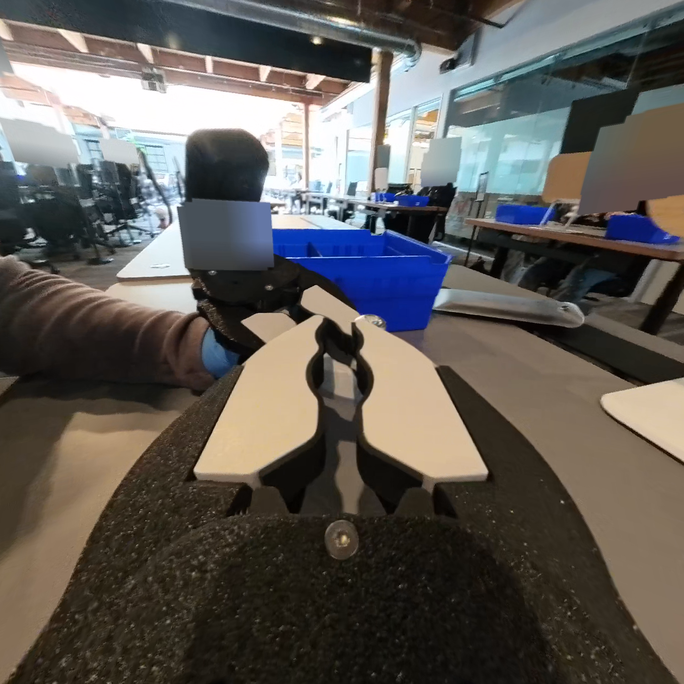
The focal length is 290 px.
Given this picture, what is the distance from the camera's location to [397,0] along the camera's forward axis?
12.774 ft

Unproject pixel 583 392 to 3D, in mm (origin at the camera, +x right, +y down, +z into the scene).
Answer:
(243, 50, 289)

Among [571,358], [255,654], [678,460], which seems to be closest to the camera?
[255,654]

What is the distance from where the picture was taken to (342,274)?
31.9cm

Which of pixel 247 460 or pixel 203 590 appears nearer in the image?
pixel 203 590

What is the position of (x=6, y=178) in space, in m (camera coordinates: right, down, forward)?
(-2.845, -1.390, 2.437)

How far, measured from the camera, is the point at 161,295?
470mm

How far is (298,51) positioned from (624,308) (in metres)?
5.337

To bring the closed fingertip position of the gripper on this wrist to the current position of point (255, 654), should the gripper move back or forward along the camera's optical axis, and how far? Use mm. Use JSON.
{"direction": "back", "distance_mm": 106}

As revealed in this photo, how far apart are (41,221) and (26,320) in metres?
4.731

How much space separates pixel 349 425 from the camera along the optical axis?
234mm

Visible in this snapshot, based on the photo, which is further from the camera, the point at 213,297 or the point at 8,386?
the point at 8,386

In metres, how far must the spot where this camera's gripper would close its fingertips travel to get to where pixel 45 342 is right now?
0.274

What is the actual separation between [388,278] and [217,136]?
22.1 cm

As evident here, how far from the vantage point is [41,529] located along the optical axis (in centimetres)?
15.5

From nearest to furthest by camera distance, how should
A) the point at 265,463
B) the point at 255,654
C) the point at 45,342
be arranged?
the point at 255,654 < the point at 265,463 < the point at 45,342

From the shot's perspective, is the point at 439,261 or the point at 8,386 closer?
the point at 8,386

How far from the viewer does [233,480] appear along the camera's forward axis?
0.062 m

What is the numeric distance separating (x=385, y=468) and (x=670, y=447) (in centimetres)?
29.4

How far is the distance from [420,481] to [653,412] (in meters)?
0.333

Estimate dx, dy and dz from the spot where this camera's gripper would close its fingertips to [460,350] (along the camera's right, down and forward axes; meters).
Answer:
(0.146, 0.021, 0.208)

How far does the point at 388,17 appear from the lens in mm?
4091

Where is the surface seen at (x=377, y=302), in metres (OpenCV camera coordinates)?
(0.044, -0.049, 0.353)

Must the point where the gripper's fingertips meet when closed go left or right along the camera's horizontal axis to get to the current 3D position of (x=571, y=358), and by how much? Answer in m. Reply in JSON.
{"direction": "right", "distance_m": 0.279}

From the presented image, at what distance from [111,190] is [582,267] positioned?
561.9 cm

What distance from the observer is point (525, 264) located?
90.90 inches

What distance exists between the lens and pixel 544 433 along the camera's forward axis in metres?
0.235
